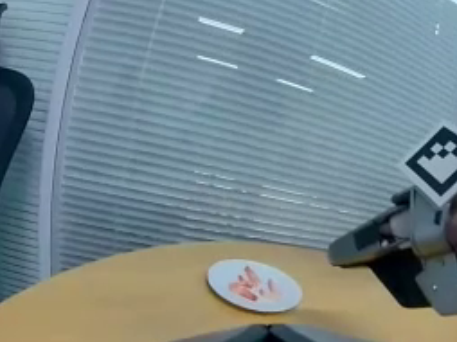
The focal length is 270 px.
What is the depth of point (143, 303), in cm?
32.0
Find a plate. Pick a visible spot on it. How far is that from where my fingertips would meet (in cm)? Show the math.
Where the fingertips would meet: at (274, 306), depth ~ 11.0 cm
Plate: at (254, 285), depth ~ 42.1 cm
Forward = object depth - fingertip depth = 42.1 - 11.0 = 31.1 cm
Right of the fingertips ~ -1.1 cm
Down from the fingertips ~ 11.4 cm
Total distance = sqrt(forward**2 + right**2 + down**2) = sqrt(31.1**2 + (-1.1)**2 + 11.4**2) = 33.1 cm
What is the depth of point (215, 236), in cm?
67.0
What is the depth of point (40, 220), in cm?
53.3
